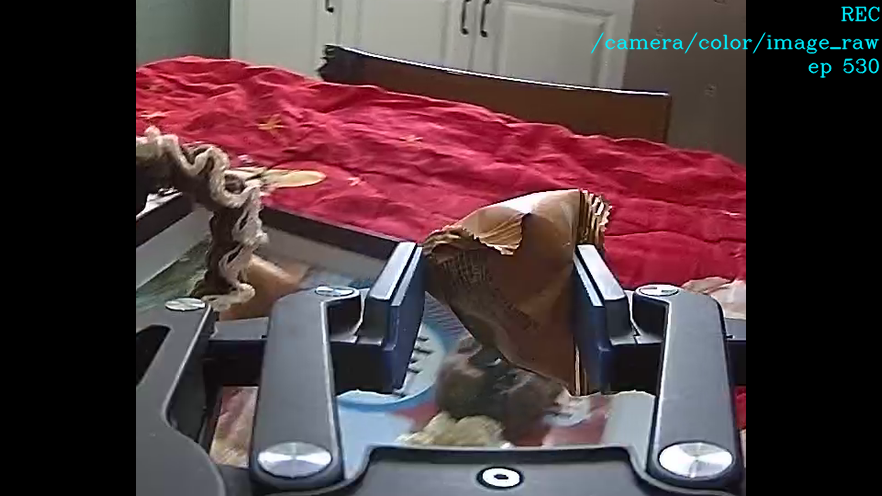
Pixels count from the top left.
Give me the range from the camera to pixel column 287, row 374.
About 7.7cm.
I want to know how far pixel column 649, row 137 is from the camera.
About 75.0cm.
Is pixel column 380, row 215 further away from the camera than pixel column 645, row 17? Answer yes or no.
No.
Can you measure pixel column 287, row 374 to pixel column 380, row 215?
About 41.8cm.
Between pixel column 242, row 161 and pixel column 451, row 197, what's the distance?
About 18.0cm.
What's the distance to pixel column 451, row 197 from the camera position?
About 52.5cm.
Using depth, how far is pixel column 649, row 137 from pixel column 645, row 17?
About 70.6cm.
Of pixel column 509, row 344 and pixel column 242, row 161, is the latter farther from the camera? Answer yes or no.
Yes.
